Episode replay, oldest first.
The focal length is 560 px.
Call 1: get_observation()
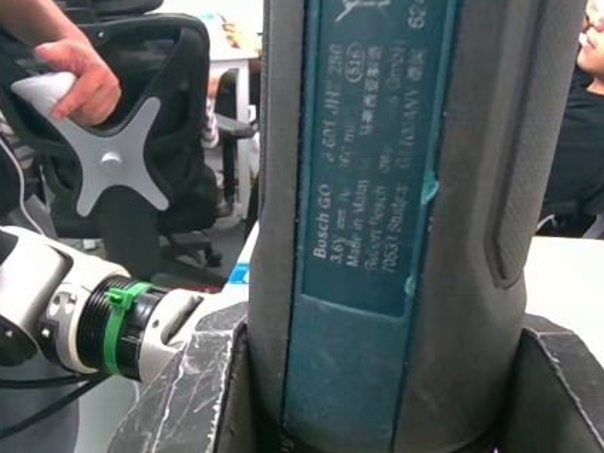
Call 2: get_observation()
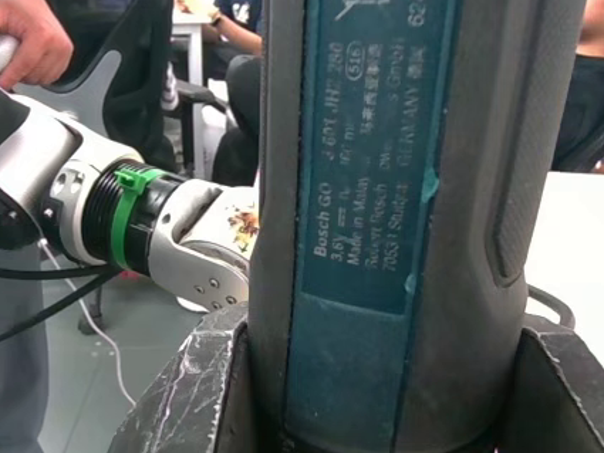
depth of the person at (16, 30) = 0.55 m.
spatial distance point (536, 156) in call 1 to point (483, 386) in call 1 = 0.03 m.
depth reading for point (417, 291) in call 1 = 0.06 m.
